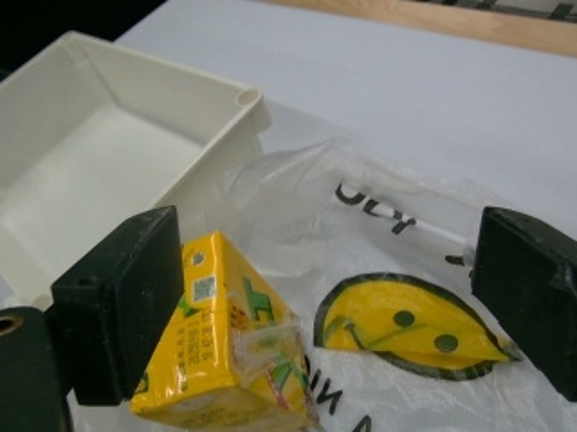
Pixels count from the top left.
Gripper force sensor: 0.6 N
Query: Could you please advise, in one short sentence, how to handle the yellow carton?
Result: Please grip it gently by its sides so that it isn't crushed.
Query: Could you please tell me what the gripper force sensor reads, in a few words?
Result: It reads 0.6 N.
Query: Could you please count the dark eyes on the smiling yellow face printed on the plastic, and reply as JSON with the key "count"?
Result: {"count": 2}
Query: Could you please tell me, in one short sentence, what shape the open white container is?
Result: The open white container is rectangular.
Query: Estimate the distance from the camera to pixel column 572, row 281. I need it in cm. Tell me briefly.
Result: Somewhere near 6.6 cm.
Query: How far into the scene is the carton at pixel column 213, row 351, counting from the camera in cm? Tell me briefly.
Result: Depth: 13.5 cm.
